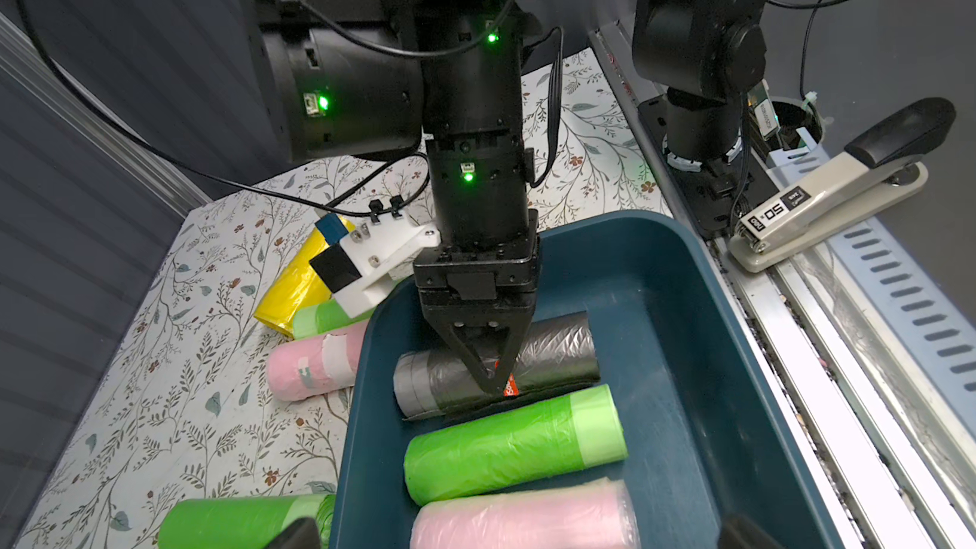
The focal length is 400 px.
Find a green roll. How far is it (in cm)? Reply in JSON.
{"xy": [557, 436], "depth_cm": 24.8}
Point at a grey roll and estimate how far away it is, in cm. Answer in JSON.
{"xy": [437, 389], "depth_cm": 28.4}
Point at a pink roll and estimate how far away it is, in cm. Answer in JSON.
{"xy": [525, 539], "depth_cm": 21.6}
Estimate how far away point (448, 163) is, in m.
0.208
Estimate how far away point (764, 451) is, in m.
0.204
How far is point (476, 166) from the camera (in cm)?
20.6
